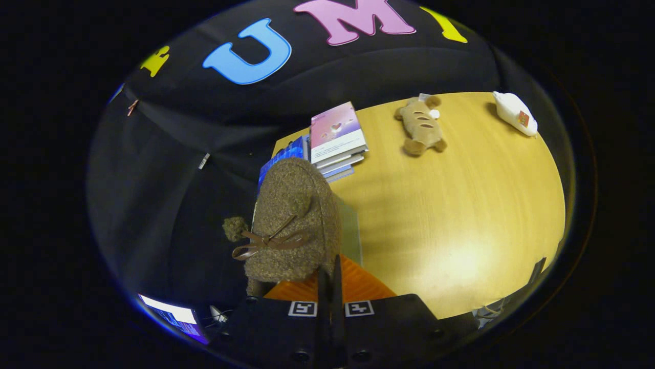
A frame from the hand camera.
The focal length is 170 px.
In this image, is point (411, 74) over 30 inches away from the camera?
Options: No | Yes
No
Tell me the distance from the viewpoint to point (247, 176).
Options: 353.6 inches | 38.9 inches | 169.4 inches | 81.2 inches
38.9 inches
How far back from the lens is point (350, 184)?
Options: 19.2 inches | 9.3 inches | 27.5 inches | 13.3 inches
19.2 inches
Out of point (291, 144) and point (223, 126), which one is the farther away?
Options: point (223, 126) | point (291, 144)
point (223, 126)
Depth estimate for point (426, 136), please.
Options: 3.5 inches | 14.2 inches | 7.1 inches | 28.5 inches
14.2 inches
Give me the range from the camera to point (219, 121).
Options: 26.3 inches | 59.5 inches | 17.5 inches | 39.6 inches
26.3 inches
